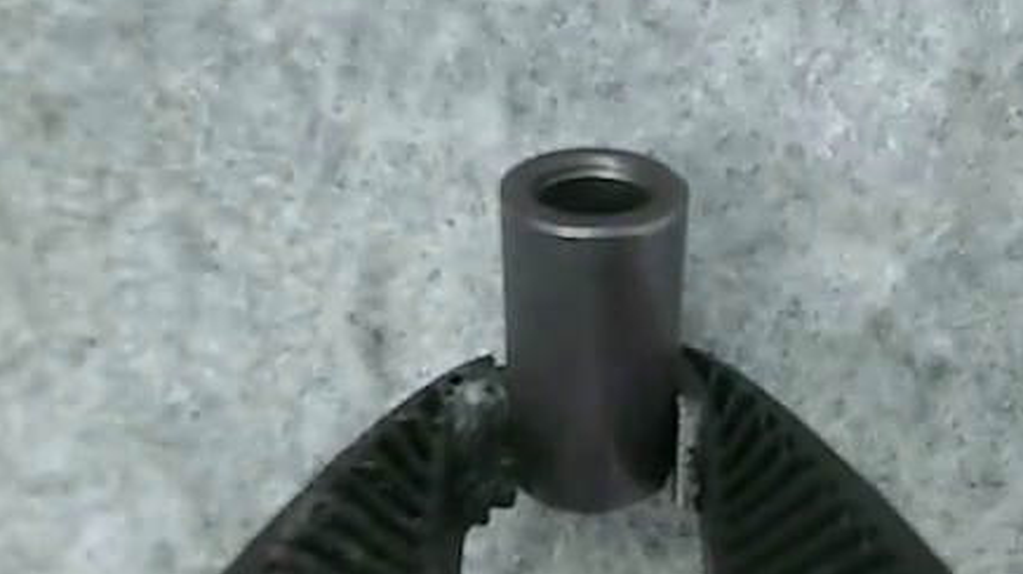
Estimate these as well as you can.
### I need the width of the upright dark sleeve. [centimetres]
1.9

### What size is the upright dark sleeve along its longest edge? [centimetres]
4.1

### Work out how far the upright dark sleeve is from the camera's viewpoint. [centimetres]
10.8

